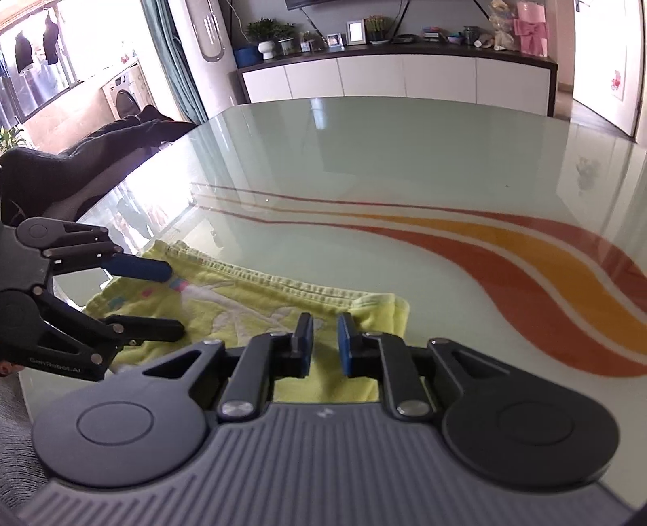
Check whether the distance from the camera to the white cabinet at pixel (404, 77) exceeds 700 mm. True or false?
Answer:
true
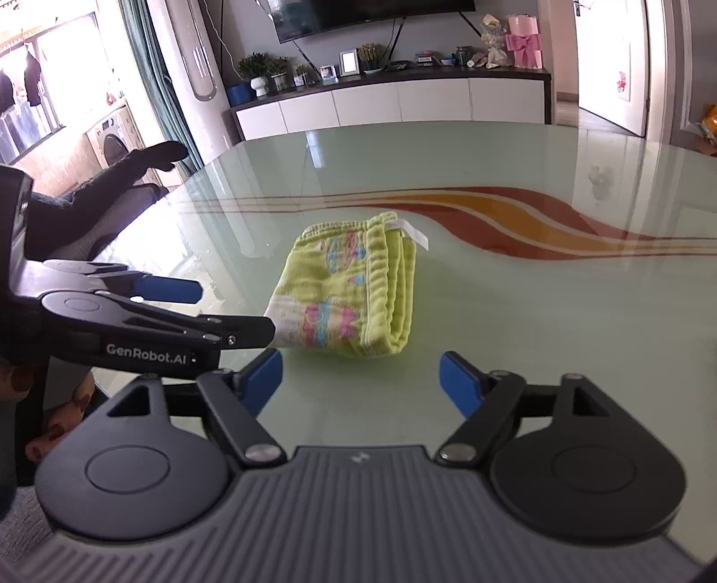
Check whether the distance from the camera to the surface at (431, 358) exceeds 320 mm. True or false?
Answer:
false
